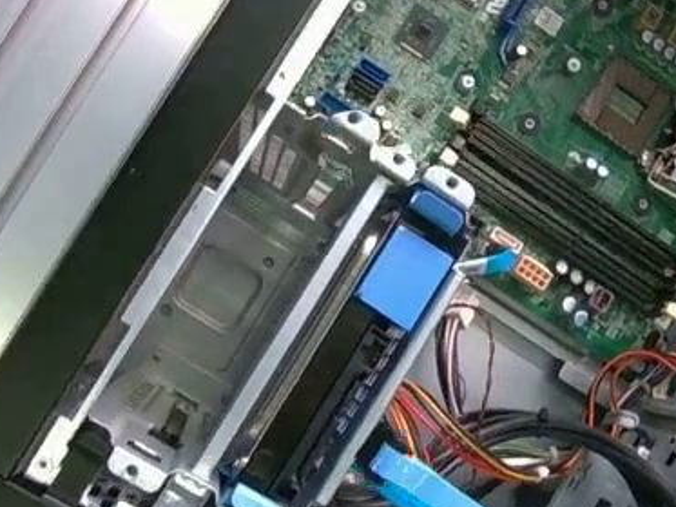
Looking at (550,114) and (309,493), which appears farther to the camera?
(550,114)

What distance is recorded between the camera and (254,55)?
0.681ft

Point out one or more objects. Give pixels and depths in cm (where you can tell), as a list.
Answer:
- disk (341, 395): 22.5 cm
- cables (537, 457)

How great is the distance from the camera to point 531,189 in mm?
384

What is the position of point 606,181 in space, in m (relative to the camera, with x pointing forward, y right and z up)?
(0.396, 0.145, 0.038)

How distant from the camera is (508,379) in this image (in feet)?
1.288

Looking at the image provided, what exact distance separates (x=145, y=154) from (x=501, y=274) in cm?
23.3

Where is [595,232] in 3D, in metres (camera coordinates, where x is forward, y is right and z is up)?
(0.389, 0.138, 0.011)

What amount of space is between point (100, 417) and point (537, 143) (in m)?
0.272

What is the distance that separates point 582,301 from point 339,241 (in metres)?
0.207

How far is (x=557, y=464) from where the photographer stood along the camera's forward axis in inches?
13.58

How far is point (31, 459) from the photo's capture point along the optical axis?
0.195m

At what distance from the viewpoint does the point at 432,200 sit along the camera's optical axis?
223mm

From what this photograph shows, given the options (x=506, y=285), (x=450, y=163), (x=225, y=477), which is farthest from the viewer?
(x=506, y=285)

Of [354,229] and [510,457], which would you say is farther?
[510,457]

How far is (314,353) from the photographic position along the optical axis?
0.739 feet

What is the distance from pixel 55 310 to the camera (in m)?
0.194

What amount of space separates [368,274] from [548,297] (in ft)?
0.634
